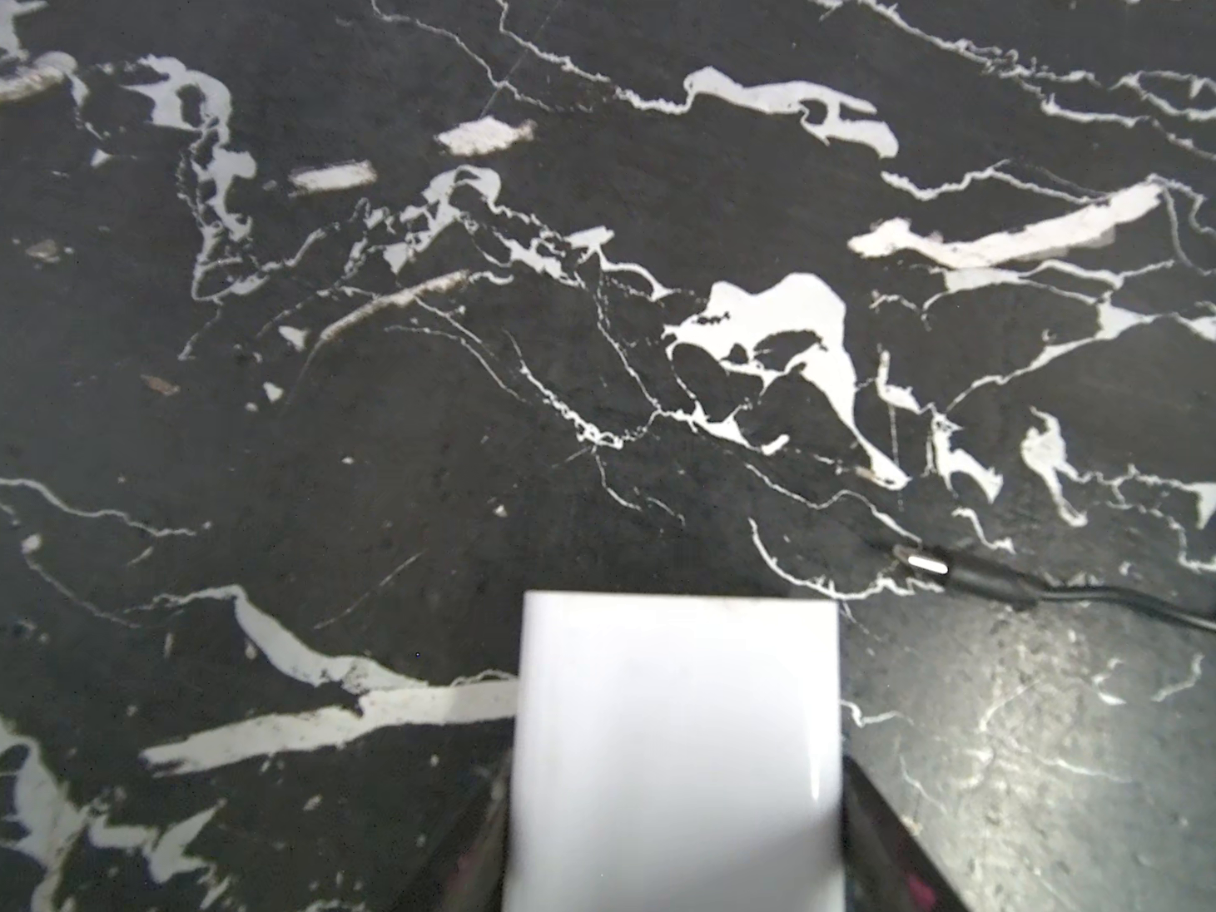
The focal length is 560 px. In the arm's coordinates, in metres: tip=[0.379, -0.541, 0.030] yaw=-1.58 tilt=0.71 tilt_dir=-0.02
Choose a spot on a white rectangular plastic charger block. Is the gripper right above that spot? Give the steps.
White rectangular plastic charger block: pixel (677, 877)
Spot straight below the gripper: (680, 787)
Error right in the image: about -0.001 m
Error up in the image: about -0.002 m
Image right, in the arm's axes = (cos(yaw), sin(yaw)) = (cos(-1.58), sin(-1.58)) = (-0.009, -1.000)
Image up, in the arm's axes = (-sin(yaw), cos(yaw)) = (1.000, -0.009)
Move = error right * image right + error up * image up = -0.001 * (-0.009, -1.000) + (-0.002) * (1.000, -0.009) = (-0.002, 0.001) m
Target = tip + move = (0.379, -0.541) + (-0.002, 0.001) = (0.377, -0.540) m
Length of the move = sqrt((-0.002)^2 + 0.001^2) = 0.002 m
Lined up (within 0.02 m)? 0.002 < 0.02, so yes
